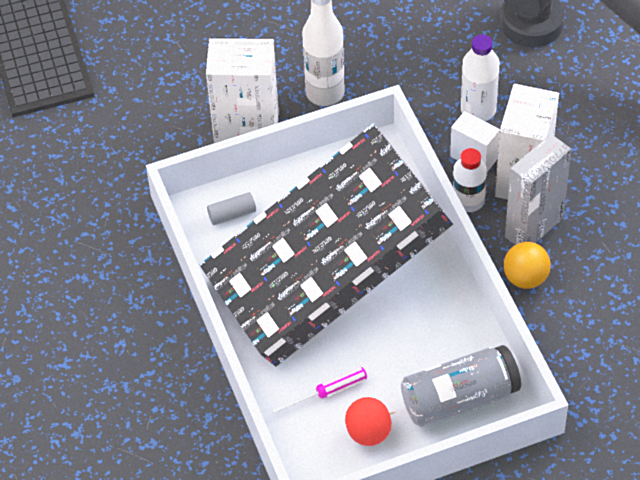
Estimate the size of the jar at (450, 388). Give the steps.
Real span ~ 16.0 cm
Edge pixels: (405, 404), (516, 365)
Span in pixels = sqrt((516 - 405)**2 + (404 - 365)**2) = 118 px
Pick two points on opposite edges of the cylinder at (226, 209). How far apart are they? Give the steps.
Real span ~ 7.0 cm
Edge pixels: (209, 215), (254, 201)
Span in pixels = sqrt((254 - 209)**2 + (215 - 201)**2) = 47 px
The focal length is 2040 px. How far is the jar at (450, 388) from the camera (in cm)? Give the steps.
Depth = focal length * real span / span in pixels = 2040 * 16.0 / 118 = 276.6 cm
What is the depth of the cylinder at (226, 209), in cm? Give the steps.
Depth = focal length * real span / span in pixels = 2040 * 7.0 / 47 = 303.8 cm
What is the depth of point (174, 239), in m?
2.951
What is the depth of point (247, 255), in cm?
289.2
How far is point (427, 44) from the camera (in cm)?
321.2
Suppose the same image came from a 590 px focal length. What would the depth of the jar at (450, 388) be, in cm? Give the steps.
Depth = focal length * real span / span in pixels = 590 * 16.0 / 118 = 80.0 cm
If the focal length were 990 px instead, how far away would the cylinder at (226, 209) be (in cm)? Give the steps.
Depth = focal length * real span / span in pixels = 990 * 7.0 / 47 = 147.4 cm
